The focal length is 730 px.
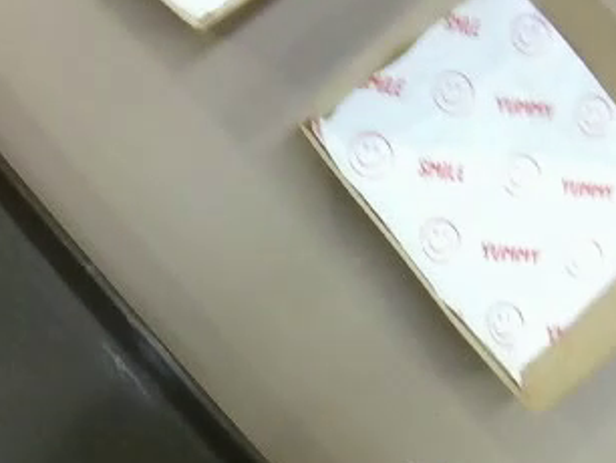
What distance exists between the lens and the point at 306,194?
29.1cm

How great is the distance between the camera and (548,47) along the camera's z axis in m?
0.300

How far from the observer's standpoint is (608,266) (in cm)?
29.9

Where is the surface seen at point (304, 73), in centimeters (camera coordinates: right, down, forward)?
(0.0, -6.4, 29.3)

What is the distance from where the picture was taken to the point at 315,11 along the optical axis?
0.294 meters

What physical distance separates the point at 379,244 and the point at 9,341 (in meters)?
0.156

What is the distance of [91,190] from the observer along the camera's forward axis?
285 mm

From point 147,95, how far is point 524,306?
177 millimetres

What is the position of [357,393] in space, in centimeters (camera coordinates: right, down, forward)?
(2.1, 6.5, 29.1)

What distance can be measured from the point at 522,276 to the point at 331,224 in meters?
0.083

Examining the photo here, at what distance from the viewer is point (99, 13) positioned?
28.8cm

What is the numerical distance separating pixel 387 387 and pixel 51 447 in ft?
0.462

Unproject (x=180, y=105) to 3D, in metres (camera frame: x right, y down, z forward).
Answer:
(-0.051, -0.051, 0.289)

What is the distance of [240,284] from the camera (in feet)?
0.946

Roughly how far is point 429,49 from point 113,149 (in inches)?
5.36

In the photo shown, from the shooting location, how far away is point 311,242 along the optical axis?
0.291 metres

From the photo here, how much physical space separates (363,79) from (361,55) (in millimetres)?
10

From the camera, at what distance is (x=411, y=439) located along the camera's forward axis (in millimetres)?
292
